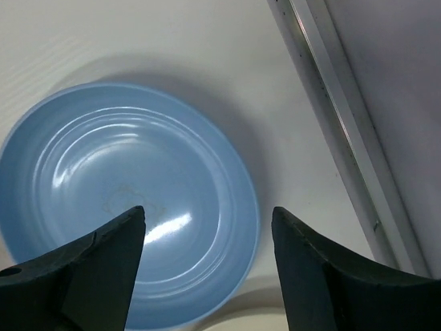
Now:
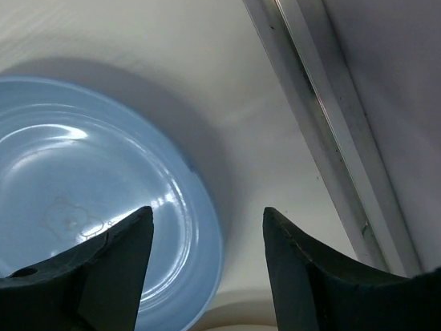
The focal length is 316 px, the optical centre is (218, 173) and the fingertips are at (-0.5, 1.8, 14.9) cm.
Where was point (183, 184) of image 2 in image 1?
[226, 171]
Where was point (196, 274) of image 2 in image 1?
[230, 258]
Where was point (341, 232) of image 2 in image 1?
[358, 228]
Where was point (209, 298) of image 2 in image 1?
[239, 282]
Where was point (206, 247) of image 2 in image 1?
[242, 232]
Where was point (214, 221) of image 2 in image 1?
[251, 204]
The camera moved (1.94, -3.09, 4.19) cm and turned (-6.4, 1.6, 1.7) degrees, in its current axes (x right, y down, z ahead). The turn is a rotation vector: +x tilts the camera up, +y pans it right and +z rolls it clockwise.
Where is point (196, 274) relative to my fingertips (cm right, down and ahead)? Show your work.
In image 1: (230, 258)
Lens distortion: small
Corrected for the turn = (230, 258) rotated by (6.4, -1.6, -1.7) degrees = (223, 221)
Shift in y = 221 - 274 = -53 px
Pixels from centre = 221 - 173 = 48 px
Depth = (focal length * move down - pixels from centre * move ahead) / shift = (316 * (-3.09) - 48 * 4.19) / (-53) = (-976.44 - 201.12) / (-53) = -1177.56 / (-53) = 22.2 cm
Right of the camera = (x - centre x) * depth / focal length = (196 - 218) * 22.2 / 316 = -1.5 cm
Down from the camera = (y - centre y) * depth / focal length = (274 - 173) * 22.2 / 316 = 7.1 cm
From the fingertips = (right, down, depth) - fingertips = (-1.5, 7.1, 22.2) - (-0.5, 1.8, 14.9) = (-1.0, 5.3, 7.3) cm
If I closed now, would that point be between the fingertips? no
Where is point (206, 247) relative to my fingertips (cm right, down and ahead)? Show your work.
In image 1: (242, 232)
Lens distortion: small
Corrected for the turn = (242, 232) rotated by (6.4, -1.6, -1.7) degrees = (234, 195)
Shift in y = 195 - 247 = -52 px
Pixels from centre = 195 - 173 = 22 px
Depth = (focal length * move down - pixels from centre * move ahead) / shift = (316 * (-3.09) - 22 * 4.19) / (-52) = (-976.44 - 92.18) / (-52) = -1068.62 / (-52) = 20.6 cm
Right of the camera = (x - centre x) * depth / focal length = (206 - 218) * 20.6 / 316 = -0.8 cm
Down from the camera = (y - centre y) * depth / focal length = (247 - 173) * 20.6 / 316 = 4.8 cm
From the fingertips = (right, down, depth) - fingertips = (-0.8, 4.8, 20.6) - (-0.5, 1.8, 14.9) = (-0.3, 3.0, 5.7) cm
If I closed now, would that point be between the fingertips? no
